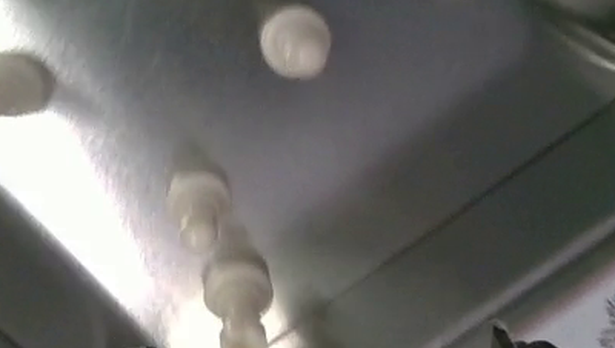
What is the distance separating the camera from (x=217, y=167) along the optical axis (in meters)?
0.165

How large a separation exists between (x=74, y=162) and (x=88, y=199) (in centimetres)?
1.0

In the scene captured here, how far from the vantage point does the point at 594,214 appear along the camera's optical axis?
146mm

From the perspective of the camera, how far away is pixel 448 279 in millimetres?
161

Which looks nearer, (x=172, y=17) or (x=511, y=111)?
(x=172, y=17)

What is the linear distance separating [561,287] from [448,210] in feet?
0.147

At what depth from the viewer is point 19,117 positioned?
0.505ft

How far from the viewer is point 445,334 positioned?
147 millimetres

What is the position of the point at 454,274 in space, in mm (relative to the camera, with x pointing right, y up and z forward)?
(36, -25, 162)

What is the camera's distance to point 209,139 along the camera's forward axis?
6.39 inches

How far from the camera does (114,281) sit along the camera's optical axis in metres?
0.173

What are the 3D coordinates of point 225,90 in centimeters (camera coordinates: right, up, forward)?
(-2.0, 2.0, 15.8)

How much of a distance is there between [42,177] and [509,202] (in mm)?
117

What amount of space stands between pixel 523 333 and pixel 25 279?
0.121 m

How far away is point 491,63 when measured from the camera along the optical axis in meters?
0.165

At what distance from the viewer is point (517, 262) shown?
0.494ft

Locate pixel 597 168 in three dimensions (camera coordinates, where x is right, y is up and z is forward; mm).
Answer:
(70, 1, 157)

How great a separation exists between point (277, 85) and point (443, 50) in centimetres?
4.2

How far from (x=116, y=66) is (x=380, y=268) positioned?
0.087m
